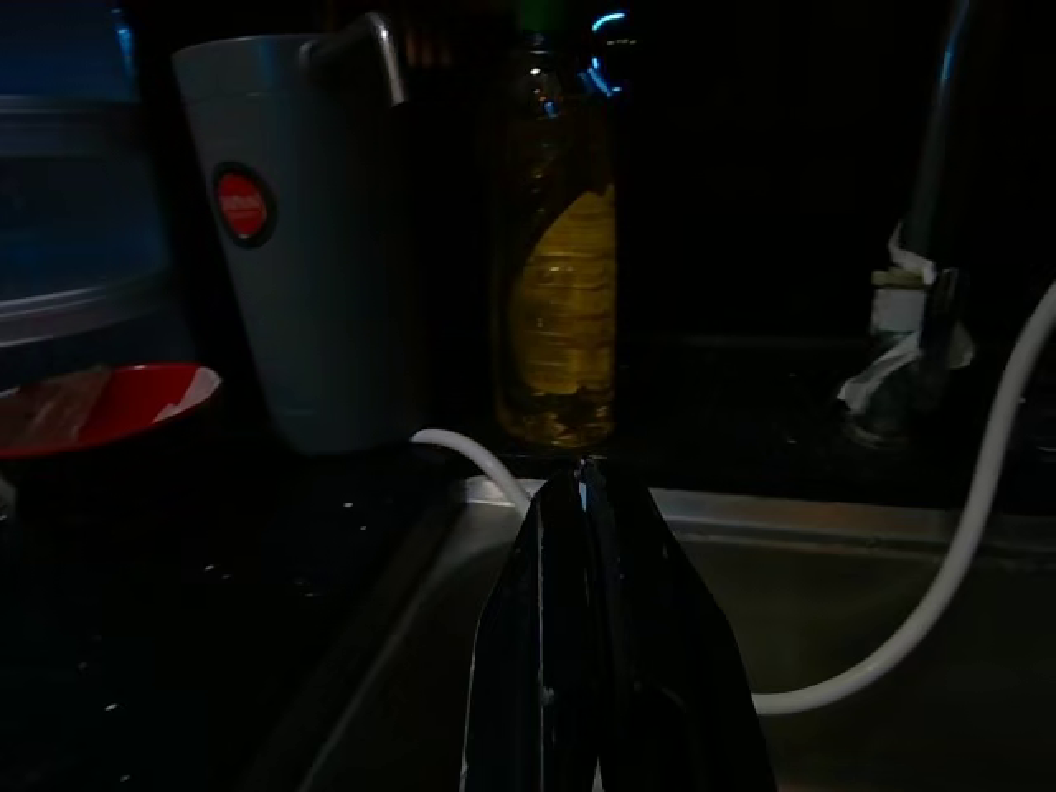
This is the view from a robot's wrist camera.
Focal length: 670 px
How wide is the grey canister seen at (287, 111), for grasping purposes? Give it in inches.
Answer: I'd put it at 4.2 inches.
How far is the grey canister seen at (287, 111) from me, looking through this camera? Give it in inches.
Answer: 14.2 inches or so.
Quick question, how long is the grey canister seen at (287, 111)? Give it in inches.
Answer: It measures roughly 9.3 inches.
